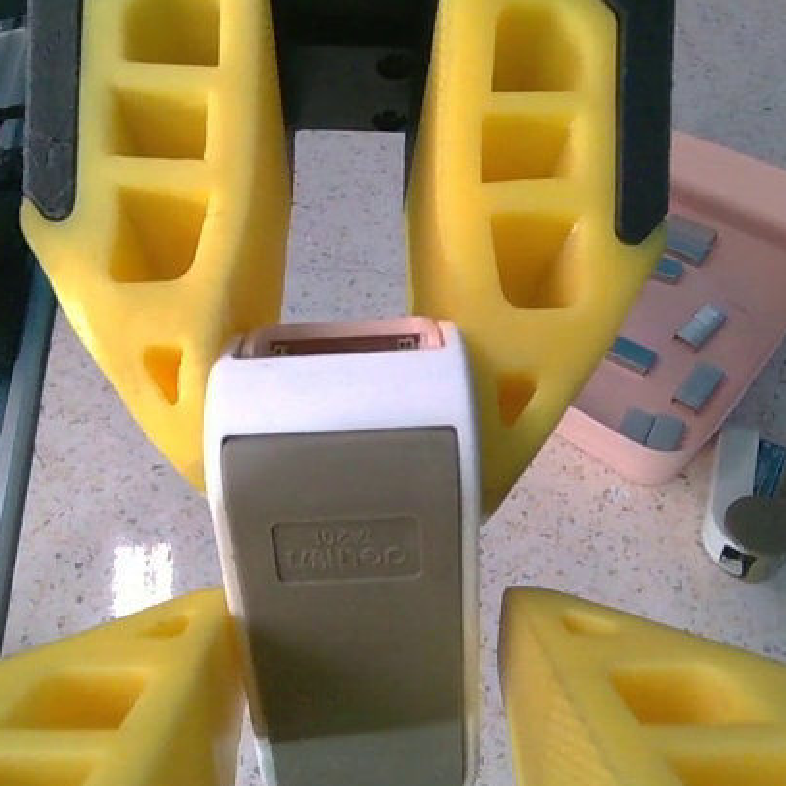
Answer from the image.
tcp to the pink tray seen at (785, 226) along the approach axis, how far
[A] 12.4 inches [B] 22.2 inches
A
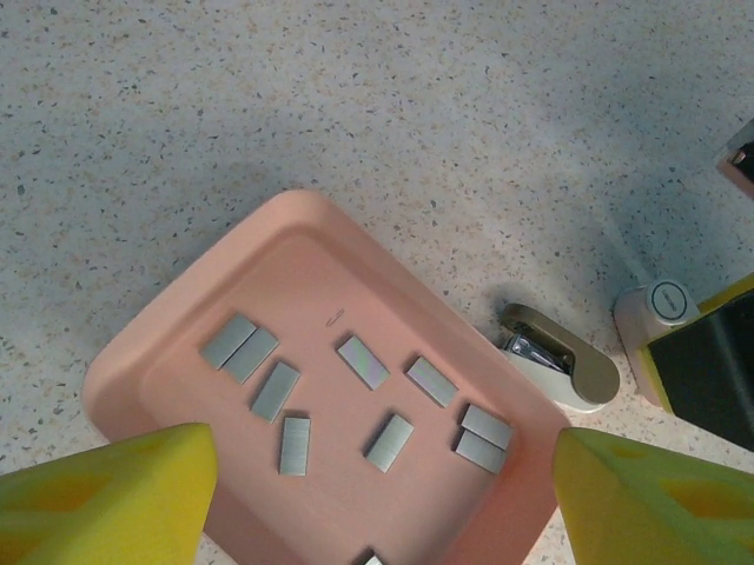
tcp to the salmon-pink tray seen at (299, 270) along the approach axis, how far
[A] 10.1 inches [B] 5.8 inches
B
